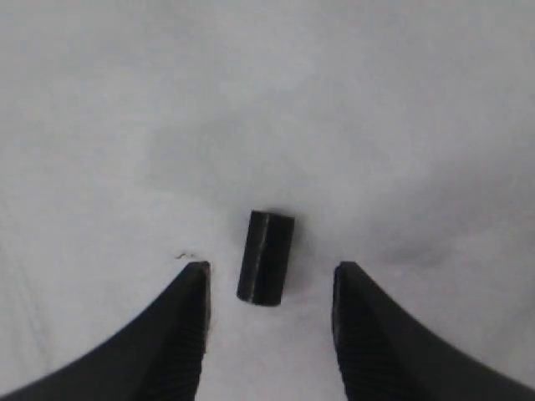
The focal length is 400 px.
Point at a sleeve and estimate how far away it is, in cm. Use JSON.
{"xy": [266, 256], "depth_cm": 15.8}
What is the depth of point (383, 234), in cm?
16.7
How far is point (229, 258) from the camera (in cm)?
17.4
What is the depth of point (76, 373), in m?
0.064
